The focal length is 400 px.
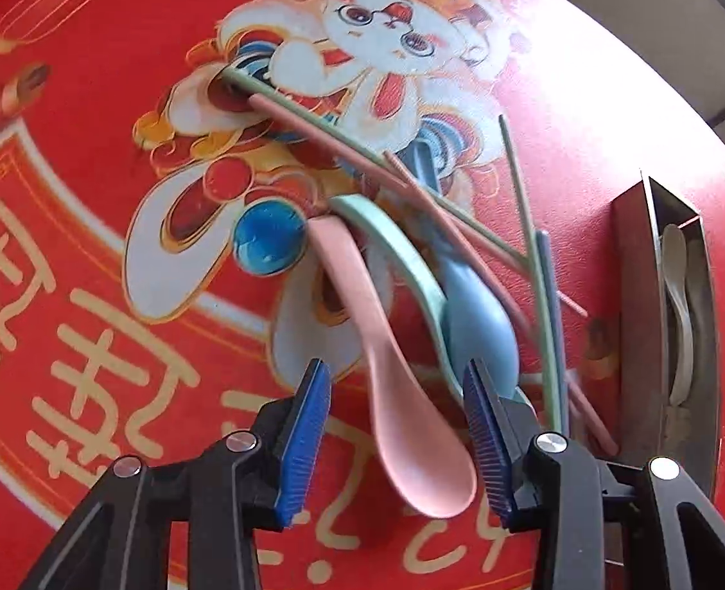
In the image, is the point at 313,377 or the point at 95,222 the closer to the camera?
the point at 313,377

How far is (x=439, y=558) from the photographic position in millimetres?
160

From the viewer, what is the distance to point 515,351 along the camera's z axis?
175 millimetres

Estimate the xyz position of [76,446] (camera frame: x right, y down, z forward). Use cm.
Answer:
(-12.7, 6.9, 13.1)

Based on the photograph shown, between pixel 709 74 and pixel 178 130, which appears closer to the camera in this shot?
pixel 178 130

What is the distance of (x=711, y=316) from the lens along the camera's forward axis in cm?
21.8

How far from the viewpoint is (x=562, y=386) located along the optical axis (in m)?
0.183

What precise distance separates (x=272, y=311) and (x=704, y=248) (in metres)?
0.332

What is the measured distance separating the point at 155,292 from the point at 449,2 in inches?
13.48

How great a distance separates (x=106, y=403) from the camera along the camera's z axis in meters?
0.141

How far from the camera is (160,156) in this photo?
176 millimetres

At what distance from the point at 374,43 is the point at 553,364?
0.785 feet

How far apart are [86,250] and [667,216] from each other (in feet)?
1.327

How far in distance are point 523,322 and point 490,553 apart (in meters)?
0.125

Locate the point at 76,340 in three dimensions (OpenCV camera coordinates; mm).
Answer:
(-129, 23, 143)

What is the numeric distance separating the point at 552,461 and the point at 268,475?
0.187ft

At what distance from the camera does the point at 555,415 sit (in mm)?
178

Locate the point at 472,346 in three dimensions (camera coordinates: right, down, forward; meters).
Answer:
(0.049, 0.023, 0.170)

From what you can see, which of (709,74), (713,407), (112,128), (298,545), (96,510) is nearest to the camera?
(96,510)

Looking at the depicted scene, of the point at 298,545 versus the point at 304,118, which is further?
the point at 304,118

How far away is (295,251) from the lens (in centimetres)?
18.4

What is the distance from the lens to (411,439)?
0.159 m

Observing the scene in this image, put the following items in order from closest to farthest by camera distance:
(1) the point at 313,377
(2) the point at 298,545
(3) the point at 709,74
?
(1) the point at 313,377 → (2) the point at 298,545 → (3) the point at 709,74
